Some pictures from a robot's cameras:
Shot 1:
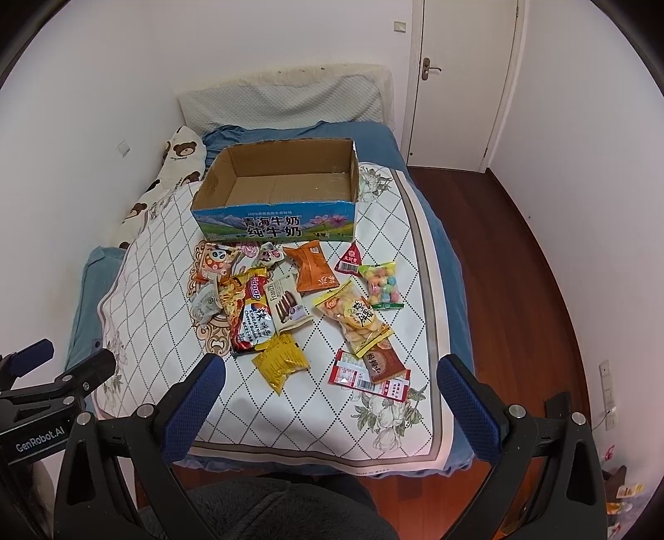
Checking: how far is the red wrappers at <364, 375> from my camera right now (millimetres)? 413
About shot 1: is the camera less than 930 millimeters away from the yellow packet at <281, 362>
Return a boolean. true
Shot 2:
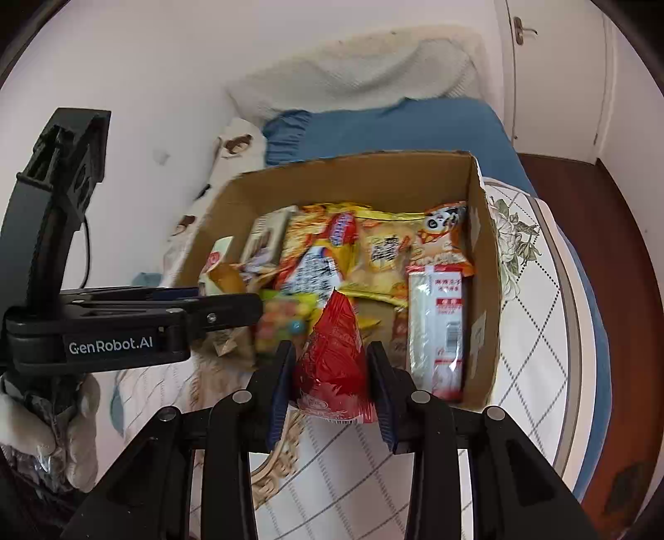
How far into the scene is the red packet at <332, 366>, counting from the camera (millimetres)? 96
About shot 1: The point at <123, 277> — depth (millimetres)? 546
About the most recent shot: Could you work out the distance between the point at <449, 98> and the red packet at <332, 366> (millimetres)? 1553
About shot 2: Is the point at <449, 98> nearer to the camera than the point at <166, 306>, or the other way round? point at <166, 306>
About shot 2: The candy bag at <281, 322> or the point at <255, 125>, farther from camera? point at <255, 125>
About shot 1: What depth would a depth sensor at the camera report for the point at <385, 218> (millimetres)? 566
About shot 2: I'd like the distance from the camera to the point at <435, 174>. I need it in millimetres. 263
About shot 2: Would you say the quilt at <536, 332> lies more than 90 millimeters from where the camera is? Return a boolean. true
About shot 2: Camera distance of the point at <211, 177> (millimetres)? 1213
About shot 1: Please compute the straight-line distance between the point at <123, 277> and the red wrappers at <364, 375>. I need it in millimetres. 674
